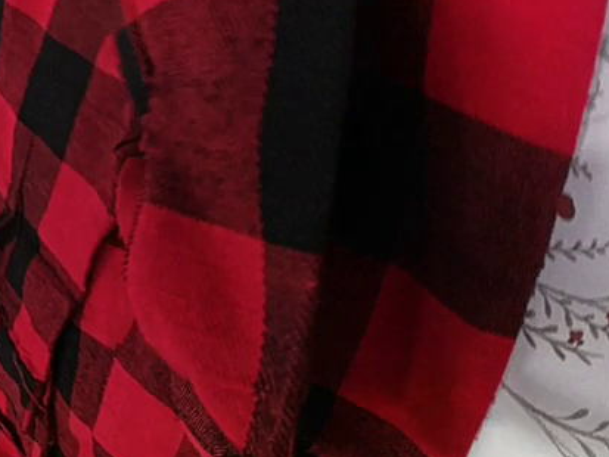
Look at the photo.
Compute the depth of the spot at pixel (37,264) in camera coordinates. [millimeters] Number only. 181
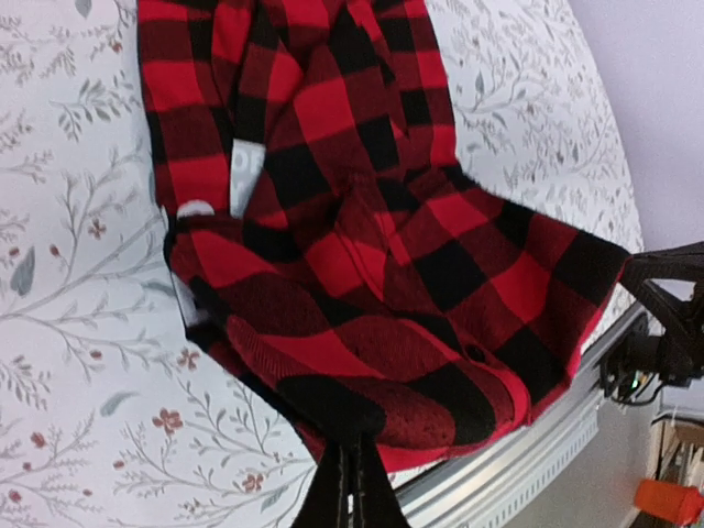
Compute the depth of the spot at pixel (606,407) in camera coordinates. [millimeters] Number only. 451
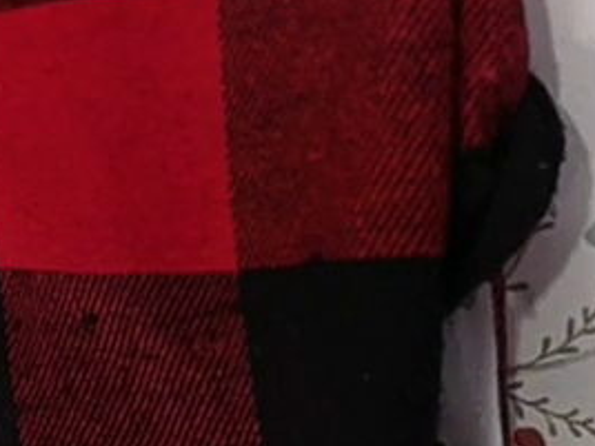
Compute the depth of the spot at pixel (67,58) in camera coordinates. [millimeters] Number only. 100
